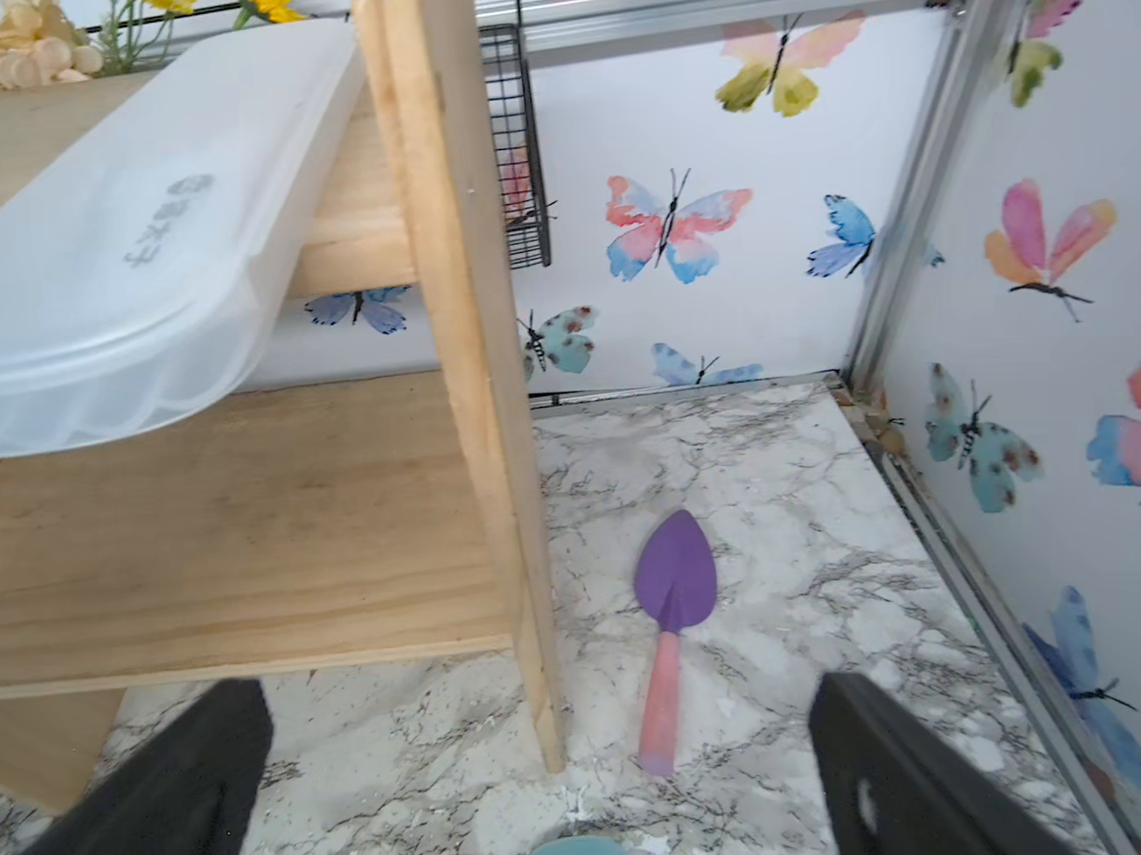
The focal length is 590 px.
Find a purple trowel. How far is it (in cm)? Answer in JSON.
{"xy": [678, 565], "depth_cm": 54.3}
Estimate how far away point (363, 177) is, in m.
0.180
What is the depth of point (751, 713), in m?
0.459
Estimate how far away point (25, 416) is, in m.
0.112
